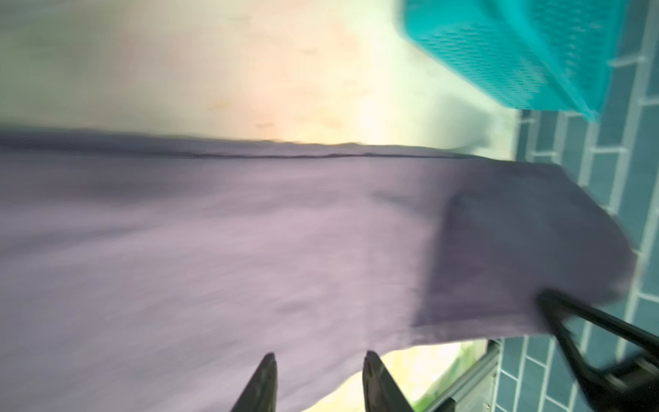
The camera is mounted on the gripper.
| proximity winner the surface at x=279, y=344 vs the surface at x=139, y=239 | the surface at x=139, y=239 |
| proximity winner the surface at x=455, y=362 vs the surface at x=99, y=105 | the surface at x=99, y=105 |
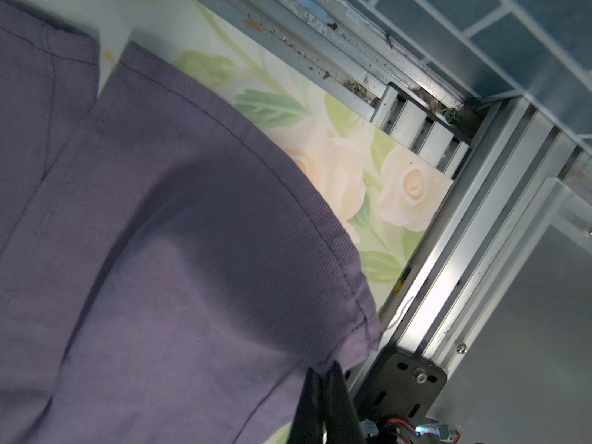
| proximity winner the surface at x=35, y=255 vs the surface at x=579, y=157 | the surface at x=35, y=255 |
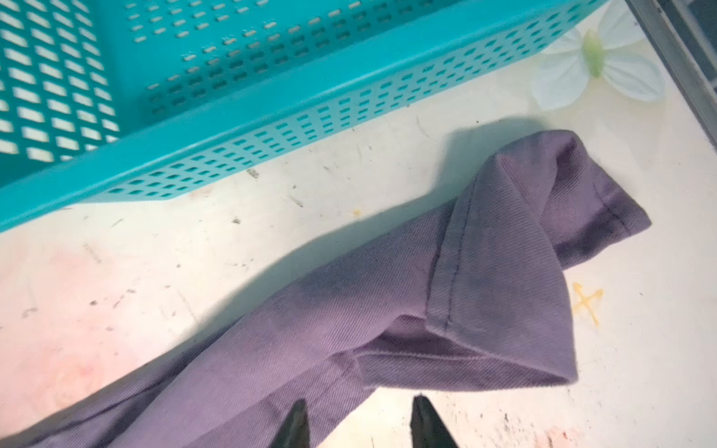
| proximity winner the surface at x=173, y=418 vs the surface at x=617, y=93 | the surface at x=173, y=418 |
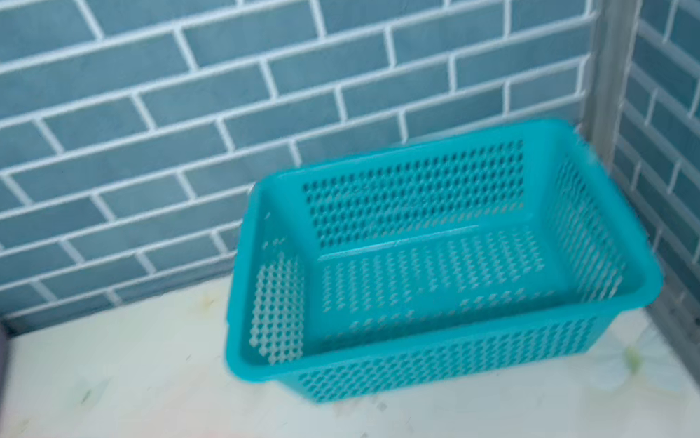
| proximity winner the surface at x=454, y=413 vs the surface at x=640, y=213 | the surface at x=454, y=413 |
